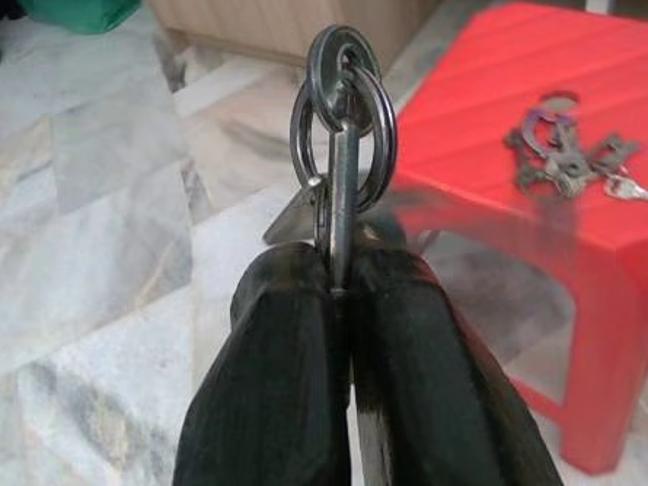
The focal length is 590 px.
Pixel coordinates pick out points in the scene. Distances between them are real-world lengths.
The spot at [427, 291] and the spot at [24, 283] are 127 cm apart.
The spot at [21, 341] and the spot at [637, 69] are 108 cm apart.
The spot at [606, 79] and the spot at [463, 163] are 16 cm apart.
